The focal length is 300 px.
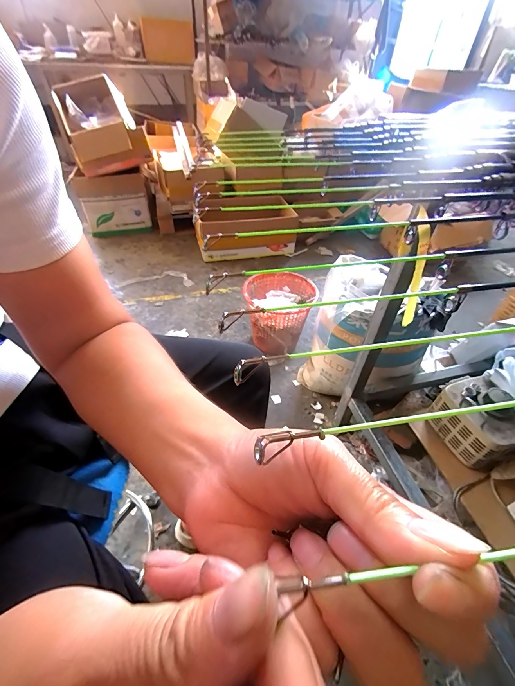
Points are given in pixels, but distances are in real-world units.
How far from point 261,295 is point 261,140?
3.538 ft

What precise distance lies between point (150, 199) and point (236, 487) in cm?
206.0

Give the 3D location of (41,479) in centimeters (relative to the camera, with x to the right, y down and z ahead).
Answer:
(-21.4, 13.5, 29.9)

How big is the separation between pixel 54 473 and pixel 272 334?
888 millimetres

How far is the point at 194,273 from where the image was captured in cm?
160.9

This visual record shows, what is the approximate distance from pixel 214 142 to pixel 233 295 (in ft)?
3.51

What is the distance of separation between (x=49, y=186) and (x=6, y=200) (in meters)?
0.03

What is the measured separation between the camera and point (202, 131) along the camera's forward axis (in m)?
2.10

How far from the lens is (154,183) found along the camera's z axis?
1.90 m

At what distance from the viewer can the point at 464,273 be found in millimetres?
1635

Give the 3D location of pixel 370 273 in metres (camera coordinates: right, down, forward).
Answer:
(0.350, -0.216, 0.931)

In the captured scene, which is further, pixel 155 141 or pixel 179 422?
pixel 155 141

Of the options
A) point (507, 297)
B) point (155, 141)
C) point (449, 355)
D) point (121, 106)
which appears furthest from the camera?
point (155, 141)

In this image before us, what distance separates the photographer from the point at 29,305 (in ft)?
0.74

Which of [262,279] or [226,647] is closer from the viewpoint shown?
[226,647]

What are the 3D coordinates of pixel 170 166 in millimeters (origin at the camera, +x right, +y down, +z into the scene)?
(-504, -1020, 1733)

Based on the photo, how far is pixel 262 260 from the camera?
171.5cm

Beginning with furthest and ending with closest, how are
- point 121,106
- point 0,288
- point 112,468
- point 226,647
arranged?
1. point 121,106
2. point 112,468
3. point 0,288
4. point 226,647

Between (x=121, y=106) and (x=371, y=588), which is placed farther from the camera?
(x=121, y=106)

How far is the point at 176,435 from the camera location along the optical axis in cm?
17.3

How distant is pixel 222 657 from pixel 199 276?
1.60 metres

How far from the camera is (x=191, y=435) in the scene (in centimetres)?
16.9

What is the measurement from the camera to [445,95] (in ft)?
5.99
